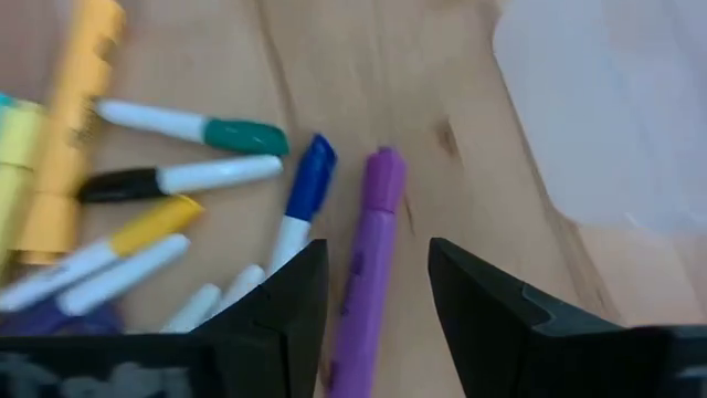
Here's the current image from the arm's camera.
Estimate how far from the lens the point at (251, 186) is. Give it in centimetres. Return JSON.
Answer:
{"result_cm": 16.3}
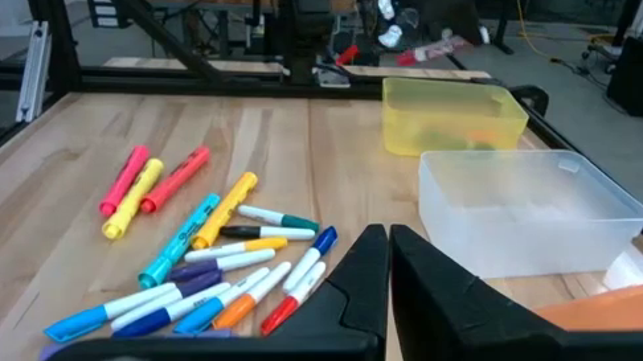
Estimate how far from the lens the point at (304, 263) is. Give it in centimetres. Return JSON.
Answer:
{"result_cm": 37.6}
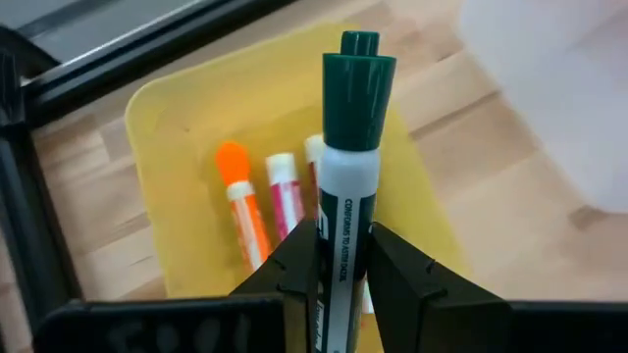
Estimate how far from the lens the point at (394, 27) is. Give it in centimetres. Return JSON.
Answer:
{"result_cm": 22.8}
